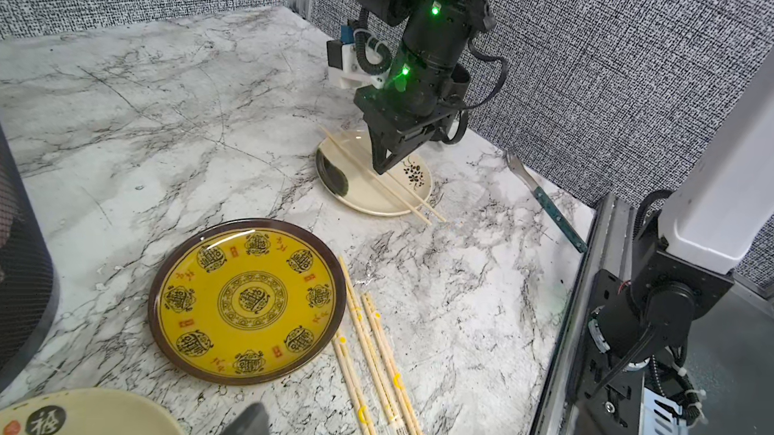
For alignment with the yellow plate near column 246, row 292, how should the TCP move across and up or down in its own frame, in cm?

left by 14.2, then down by 11.1

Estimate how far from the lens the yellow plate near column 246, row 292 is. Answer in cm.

31.2

